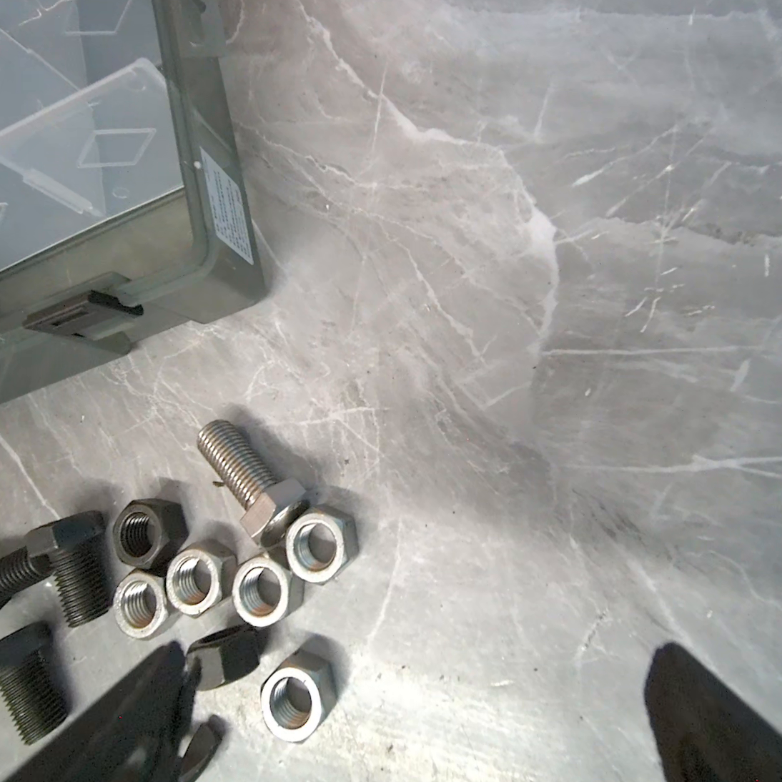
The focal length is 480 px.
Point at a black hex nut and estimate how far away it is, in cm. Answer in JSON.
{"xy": [149, 535], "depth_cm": 20.2}
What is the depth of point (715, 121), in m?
0.174
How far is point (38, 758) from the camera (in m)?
0.066
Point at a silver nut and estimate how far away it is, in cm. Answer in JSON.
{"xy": [297, 692], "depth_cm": 17.9}
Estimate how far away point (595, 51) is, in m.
0.187
